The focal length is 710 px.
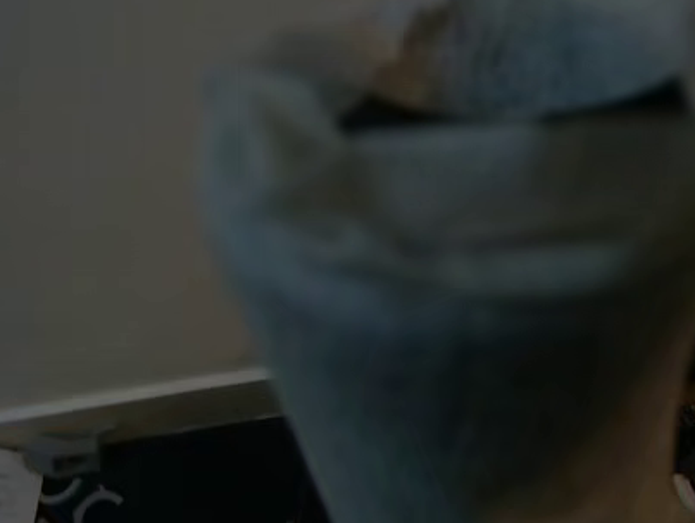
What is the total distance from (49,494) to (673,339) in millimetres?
653

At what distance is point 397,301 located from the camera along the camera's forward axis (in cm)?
9.2

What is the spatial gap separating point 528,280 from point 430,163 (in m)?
0.021

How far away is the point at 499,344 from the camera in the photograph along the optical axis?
0.089 meters

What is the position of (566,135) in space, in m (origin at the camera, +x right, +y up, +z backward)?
(0.030, 0.017, -0.093)

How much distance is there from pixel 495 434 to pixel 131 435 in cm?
62.1

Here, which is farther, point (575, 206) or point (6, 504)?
point (6, 504)

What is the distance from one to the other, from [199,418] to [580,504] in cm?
58.1

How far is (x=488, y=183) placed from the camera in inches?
3.66

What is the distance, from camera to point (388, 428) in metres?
0.090

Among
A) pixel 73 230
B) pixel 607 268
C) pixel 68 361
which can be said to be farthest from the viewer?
pixel 68 361

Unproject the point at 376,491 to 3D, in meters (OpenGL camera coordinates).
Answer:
(0.004, -0.031, -0.096)

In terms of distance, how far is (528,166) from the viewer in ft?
0.303

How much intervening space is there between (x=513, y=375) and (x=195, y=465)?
596 mm

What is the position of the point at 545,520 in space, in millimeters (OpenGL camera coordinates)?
(29, -38, -100)

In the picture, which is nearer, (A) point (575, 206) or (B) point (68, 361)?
(A) point (575, 206)

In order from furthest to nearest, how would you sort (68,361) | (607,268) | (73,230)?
(68,361), (73,230), (607,268)

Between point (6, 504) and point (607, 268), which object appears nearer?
point (607, 268)

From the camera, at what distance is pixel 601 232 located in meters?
0.089

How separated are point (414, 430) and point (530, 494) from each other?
23mm

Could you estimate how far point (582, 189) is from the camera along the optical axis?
0.299 feet

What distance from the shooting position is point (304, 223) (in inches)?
3.77

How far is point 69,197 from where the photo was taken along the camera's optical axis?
1.483 ft
